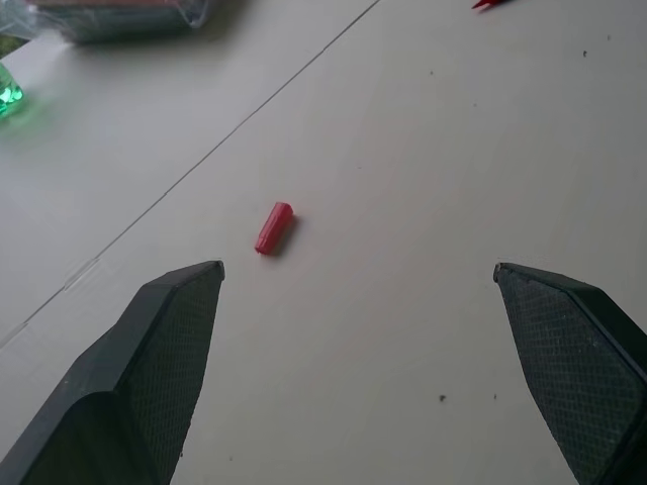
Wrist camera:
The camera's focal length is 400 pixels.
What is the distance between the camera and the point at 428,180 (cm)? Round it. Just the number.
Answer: 23
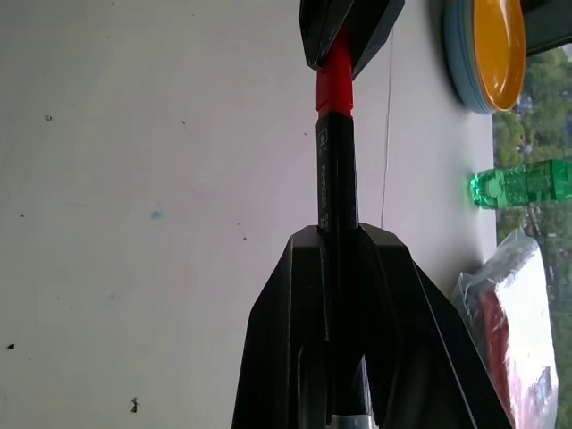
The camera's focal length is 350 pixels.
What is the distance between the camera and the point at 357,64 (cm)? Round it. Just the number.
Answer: 11
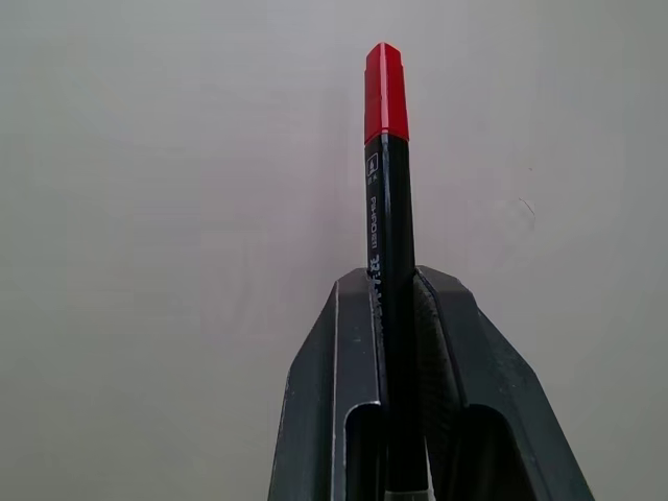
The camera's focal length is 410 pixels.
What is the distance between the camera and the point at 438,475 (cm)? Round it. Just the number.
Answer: 7
